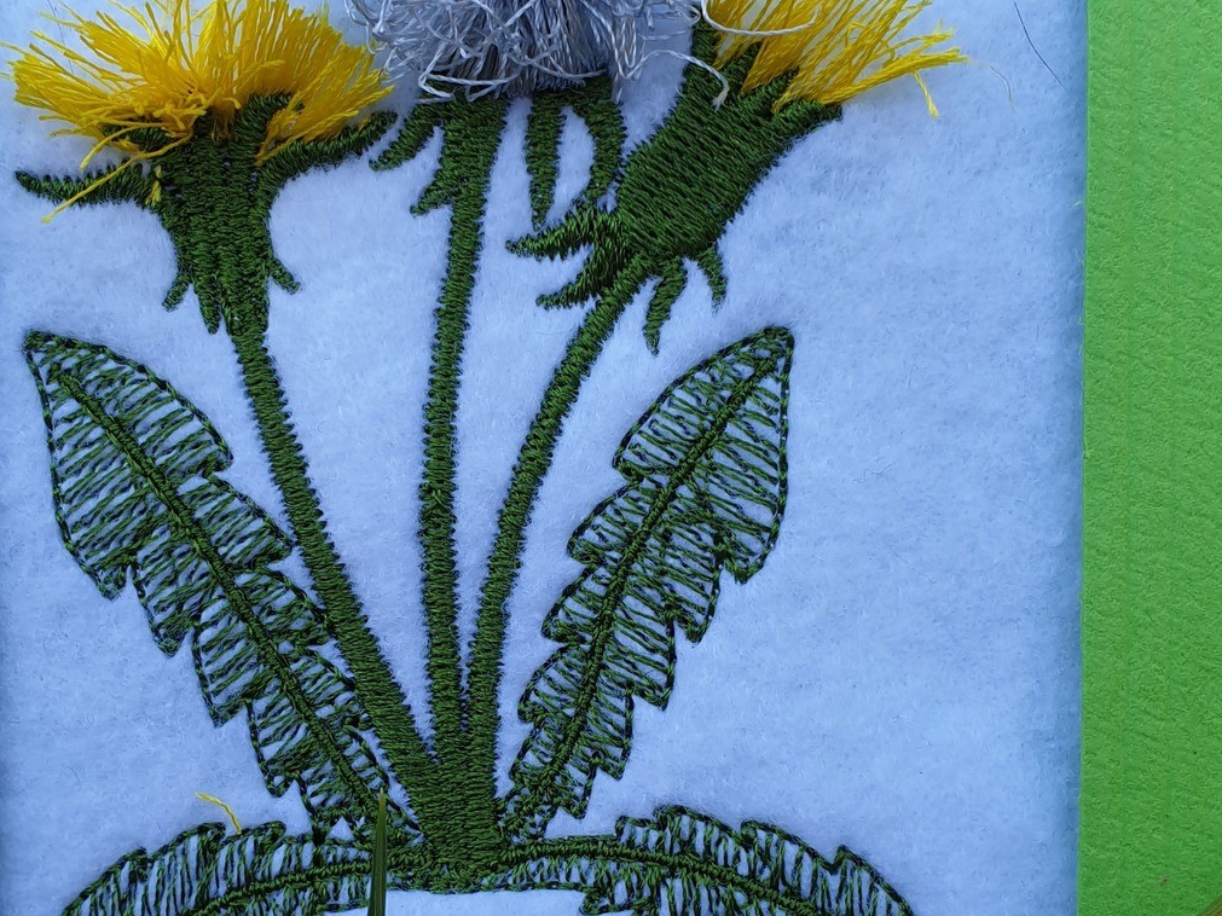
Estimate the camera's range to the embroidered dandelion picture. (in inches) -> 6.0 inches.
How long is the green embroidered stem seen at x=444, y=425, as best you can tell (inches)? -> 2.1 inches.
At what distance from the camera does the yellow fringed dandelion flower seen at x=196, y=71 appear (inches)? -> 5.8 inches.
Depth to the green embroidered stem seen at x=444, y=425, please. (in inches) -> 6.0 inches.
